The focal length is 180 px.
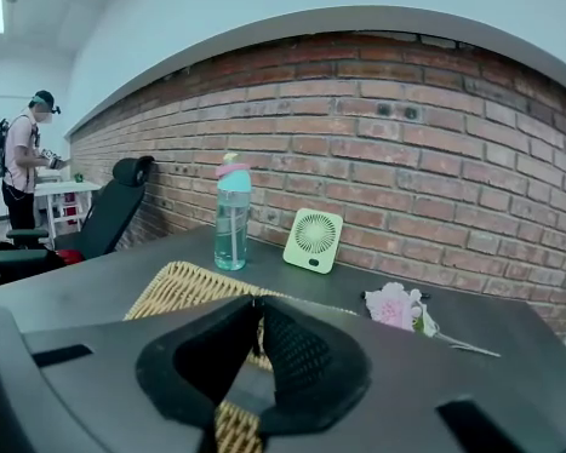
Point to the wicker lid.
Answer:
(178, 288)

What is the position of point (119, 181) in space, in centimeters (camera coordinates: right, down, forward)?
(-87.9, -23.0, 74.4)

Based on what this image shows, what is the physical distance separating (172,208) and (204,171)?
0.959 ft

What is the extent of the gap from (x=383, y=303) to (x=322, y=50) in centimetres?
67.4

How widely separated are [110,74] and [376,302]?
1.79m

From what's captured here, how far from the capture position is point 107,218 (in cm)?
64.9

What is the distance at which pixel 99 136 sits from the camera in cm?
109.3

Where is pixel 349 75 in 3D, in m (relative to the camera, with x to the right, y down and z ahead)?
(0.203, -0.421, 0.414)

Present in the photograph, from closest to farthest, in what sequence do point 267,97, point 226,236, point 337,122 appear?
point 226,236 → point 337,122 → point 267,97

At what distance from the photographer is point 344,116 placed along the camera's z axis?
0.45 metres

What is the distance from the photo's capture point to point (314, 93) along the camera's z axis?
1.519 ft

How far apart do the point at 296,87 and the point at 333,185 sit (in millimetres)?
327

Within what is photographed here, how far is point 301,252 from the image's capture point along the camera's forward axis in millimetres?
507

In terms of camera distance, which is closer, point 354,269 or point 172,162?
point 354,269

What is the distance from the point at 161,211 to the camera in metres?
0.84

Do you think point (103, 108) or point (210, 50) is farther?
point (103, 108)

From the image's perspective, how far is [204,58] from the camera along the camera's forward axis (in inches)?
19.85

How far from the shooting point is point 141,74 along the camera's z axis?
546 millimetres
